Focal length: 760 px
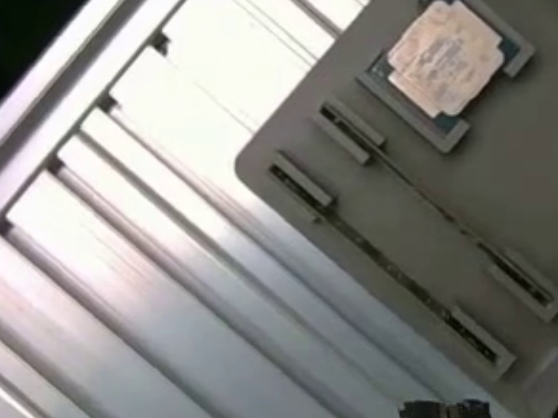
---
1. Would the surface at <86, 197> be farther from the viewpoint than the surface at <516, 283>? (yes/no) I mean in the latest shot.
yes
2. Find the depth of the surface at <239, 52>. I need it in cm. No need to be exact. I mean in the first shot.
37 cm
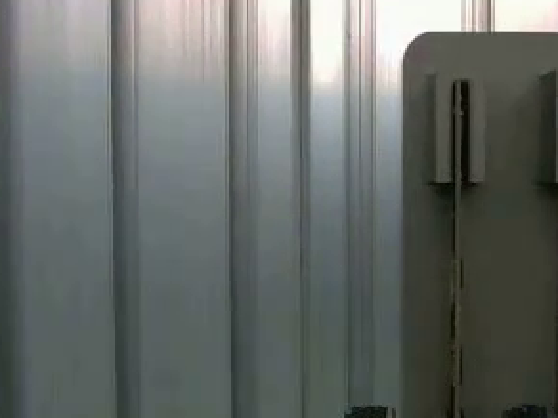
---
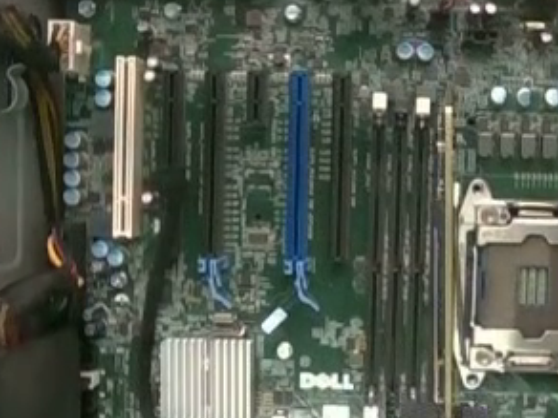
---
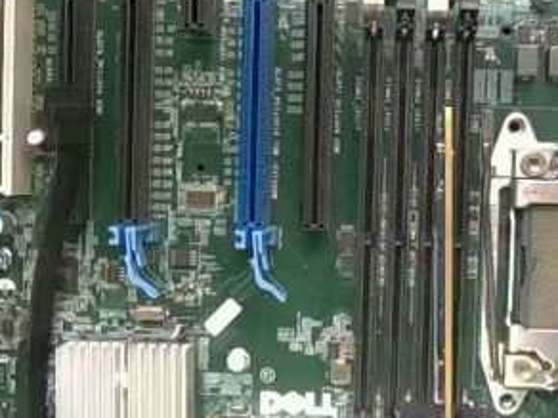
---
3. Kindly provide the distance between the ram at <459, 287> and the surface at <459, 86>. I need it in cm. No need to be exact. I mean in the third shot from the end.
6 cm
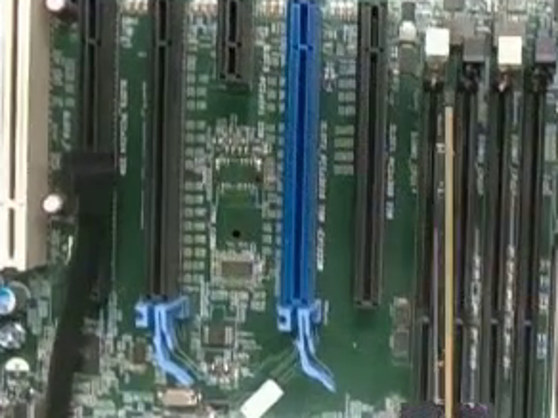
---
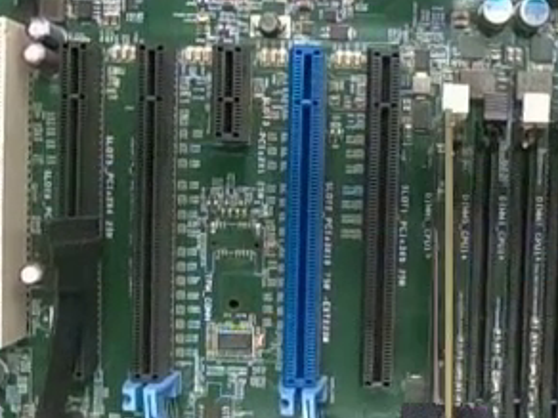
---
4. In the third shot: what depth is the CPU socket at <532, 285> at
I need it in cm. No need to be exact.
35 cm
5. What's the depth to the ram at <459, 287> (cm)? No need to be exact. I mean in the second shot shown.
24 cm
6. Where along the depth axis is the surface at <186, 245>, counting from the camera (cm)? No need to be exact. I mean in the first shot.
38 cm
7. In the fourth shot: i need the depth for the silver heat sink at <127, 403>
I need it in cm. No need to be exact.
26 cm
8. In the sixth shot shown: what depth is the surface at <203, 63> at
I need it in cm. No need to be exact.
21 cm
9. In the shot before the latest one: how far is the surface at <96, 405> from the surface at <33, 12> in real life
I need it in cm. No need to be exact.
12 cm
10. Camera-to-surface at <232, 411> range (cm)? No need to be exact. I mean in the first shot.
38 cm
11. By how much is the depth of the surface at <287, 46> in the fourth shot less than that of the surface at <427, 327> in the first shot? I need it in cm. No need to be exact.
10 cm
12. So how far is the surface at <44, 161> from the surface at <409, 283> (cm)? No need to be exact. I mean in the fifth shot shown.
11 cm
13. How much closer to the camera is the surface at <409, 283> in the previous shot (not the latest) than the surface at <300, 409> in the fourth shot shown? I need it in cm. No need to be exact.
4 cm
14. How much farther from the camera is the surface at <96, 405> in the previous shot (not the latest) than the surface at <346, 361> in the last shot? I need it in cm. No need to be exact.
3 cm
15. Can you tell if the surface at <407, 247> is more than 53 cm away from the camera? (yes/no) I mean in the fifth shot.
no
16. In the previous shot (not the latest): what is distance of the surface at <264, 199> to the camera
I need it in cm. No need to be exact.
23 cm
